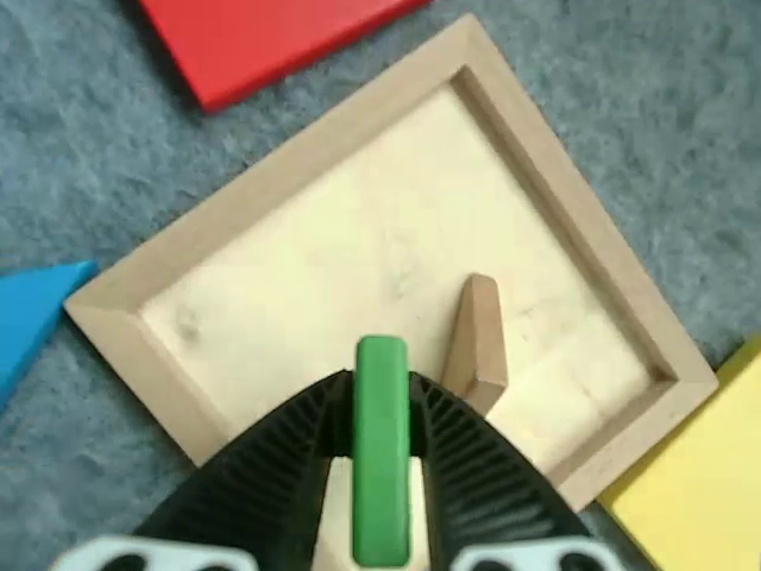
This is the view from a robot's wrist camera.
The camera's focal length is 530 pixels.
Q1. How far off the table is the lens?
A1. It's 5.6 inches up.

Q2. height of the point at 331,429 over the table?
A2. It's 1.3 inches up.

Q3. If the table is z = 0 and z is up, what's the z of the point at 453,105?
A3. Its height is 0.0 inches.

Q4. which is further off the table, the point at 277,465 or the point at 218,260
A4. It's the point at 277,465.

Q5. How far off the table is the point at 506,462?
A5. It's 2.0 inches up.

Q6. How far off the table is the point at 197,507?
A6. It's 2.2 inches up.

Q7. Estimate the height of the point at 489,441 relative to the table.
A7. Its height is 1.8 inches.

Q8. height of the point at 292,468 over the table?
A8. It's 1.9 inches up.

